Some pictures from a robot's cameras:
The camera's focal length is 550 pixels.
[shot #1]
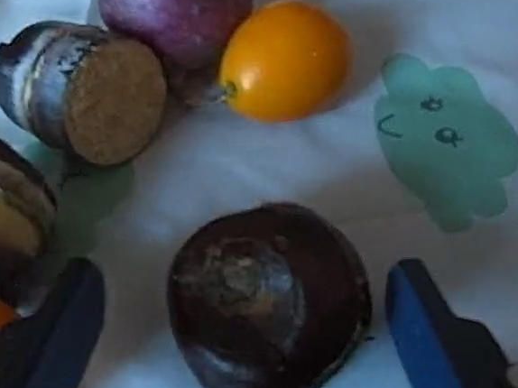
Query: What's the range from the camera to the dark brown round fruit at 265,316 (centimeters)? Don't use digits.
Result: ten centimetres
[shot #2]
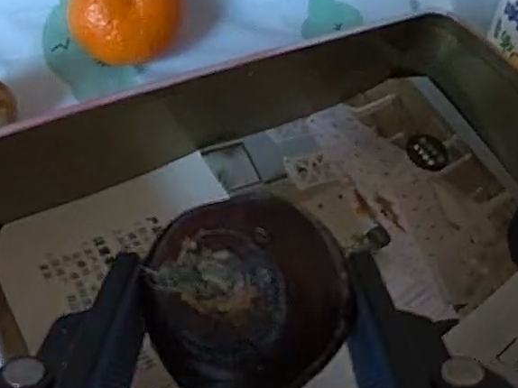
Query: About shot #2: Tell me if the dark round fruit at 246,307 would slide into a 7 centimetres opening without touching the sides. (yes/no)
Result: yes
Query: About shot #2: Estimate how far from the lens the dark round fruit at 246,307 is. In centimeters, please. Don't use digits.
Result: ten centimetres
